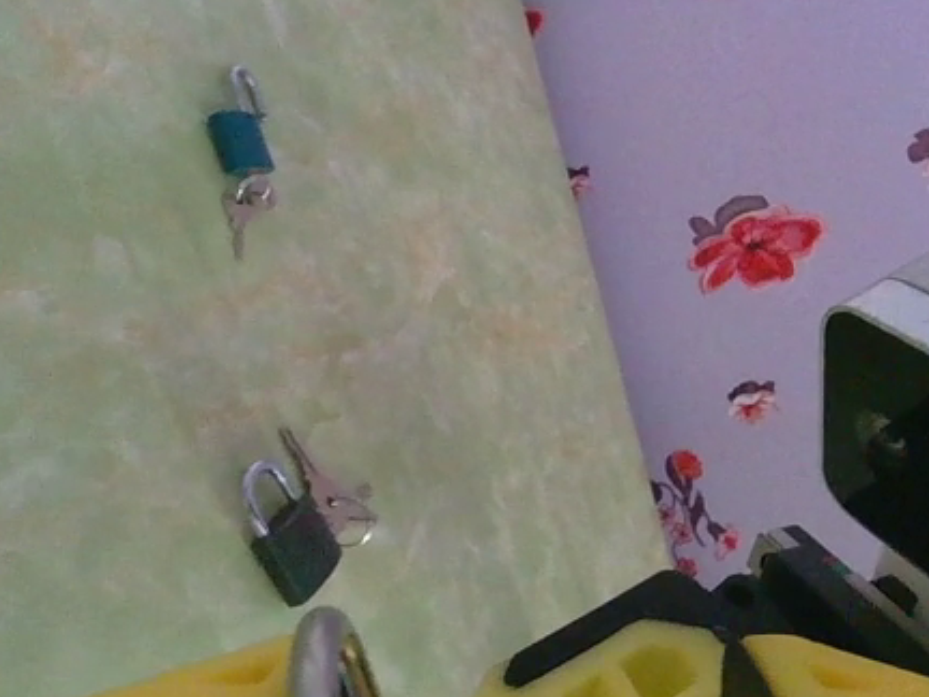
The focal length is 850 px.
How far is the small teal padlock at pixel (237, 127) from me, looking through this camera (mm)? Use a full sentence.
From the lens, the small teal padlock at pixel (237, 127) is about 344 millimetres away.
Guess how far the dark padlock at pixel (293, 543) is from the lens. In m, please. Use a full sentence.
From the lens, the dark padlock at pixel (293, 543) is about 0.304 metres away.
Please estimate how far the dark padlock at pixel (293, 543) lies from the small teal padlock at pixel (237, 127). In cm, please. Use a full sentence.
The vector from the dark padlock at pixel (293, 543) to the small teal padlock at pixel (237, 127) has a length of 16.9 centimetres.
